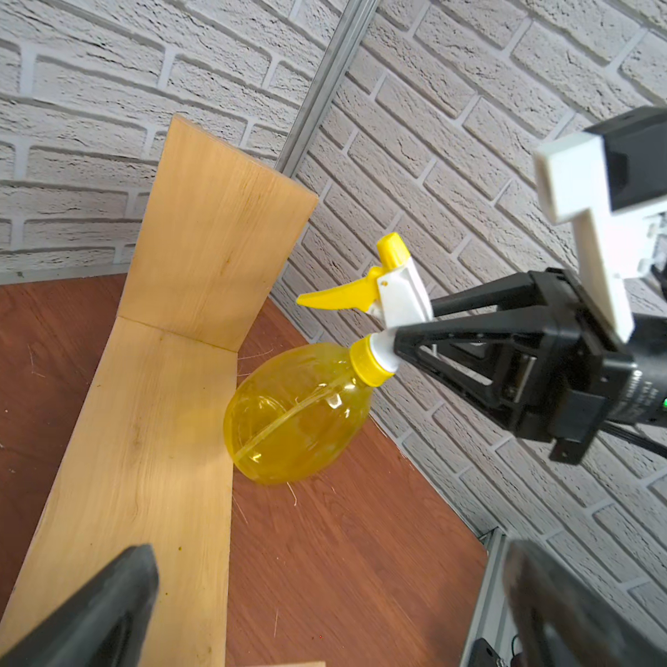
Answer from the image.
Q: How much further along its pointing direction must the tool tip go to reach the level of the translucent yellow spray bottle at (x=299, y=413)?
A: around 0.143m
Q: From the jaws, how far left or right is the translucent yellow spray bottle at (x=299, y=413)?
A: left: 0.023m
